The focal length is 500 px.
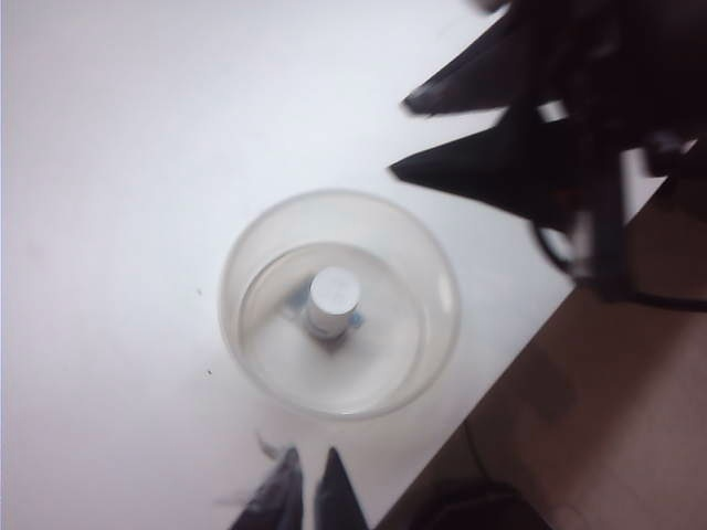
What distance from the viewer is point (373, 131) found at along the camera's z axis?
45.9 cm

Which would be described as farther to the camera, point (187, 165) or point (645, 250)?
point (645, 250)

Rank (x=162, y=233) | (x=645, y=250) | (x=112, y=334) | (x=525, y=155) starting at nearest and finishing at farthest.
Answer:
1. (x=525, y=155)
2. (x=112, y=334)
3. (x=162, y=233)
4. (x=645, y=250)

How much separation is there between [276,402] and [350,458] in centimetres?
6.5

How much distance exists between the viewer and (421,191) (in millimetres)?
445

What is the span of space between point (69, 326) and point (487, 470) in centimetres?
96.2

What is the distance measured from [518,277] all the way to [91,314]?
1.096ft

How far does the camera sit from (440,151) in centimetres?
21.4

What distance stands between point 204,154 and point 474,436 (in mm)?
916

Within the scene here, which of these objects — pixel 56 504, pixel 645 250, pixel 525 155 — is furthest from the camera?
pixel 645 250

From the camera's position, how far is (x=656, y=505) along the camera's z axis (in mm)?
1121

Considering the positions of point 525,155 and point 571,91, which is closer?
point 571,91

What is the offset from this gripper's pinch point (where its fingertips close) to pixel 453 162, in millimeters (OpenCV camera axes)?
(48, -82, 117)

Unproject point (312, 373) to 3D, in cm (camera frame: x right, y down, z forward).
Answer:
(-3.7, 7.9, 36.7)

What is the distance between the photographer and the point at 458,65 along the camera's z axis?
0.738ft

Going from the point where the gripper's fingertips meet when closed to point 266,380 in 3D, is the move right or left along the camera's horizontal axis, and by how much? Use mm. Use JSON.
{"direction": "left", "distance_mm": 60}

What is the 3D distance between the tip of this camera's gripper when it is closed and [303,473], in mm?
269

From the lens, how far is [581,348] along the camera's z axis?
123.1 centimetres

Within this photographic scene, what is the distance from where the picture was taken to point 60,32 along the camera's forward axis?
436 millimetres

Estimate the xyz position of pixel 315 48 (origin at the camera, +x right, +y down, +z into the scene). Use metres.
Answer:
(-0.046, -0.210, 0.483)

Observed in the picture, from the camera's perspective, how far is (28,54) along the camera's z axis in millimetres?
422

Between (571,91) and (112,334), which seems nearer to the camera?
(571,91)

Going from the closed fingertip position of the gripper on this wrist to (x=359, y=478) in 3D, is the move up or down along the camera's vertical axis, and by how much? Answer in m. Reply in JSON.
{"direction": "down", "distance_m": 0.109}

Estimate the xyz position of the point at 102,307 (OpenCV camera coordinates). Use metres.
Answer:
(-0.185, 0.029, 0.357)

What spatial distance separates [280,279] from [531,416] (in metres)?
0.94

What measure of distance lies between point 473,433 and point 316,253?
849 millimetres

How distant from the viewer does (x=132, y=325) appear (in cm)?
35.6
